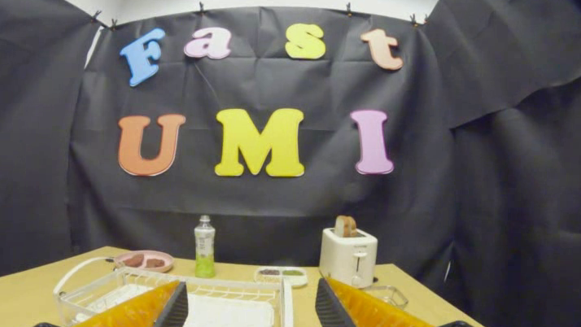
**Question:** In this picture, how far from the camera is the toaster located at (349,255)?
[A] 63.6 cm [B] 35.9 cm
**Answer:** A

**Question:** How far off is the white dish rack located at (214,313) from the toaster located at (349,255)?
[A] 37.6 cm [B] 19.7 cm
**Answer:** A

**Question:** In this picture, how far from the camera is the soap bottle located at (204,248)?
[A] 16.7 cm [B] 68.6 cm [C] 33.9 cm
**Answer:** B

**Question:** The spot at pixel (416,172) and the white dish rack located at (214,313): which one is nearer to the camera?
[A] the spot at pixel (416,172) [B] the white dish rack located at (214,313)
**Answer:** B

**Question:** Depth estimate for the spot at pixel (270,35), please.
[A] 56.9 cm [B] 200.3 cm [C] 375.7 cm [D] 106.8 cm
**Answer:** D

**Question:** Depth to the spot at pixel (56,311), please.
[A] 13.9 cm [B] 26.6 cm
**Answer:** B

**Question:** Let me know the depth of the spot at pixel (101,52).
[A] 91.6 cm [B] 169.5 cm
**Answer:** A

